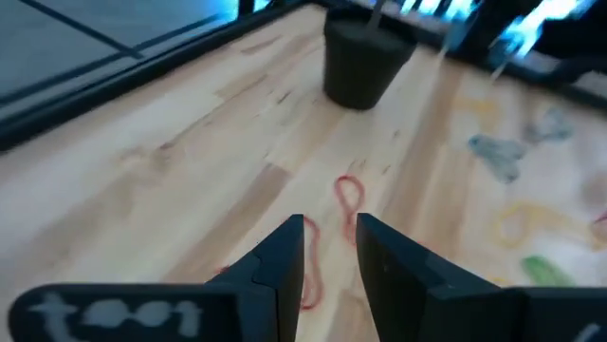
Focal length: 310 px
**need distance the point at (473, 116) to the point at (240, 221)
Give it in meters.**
0.395

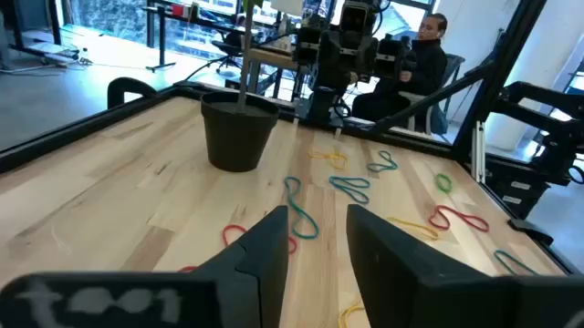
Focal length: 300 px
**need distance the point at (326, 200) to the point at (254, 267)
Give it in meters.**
0.387

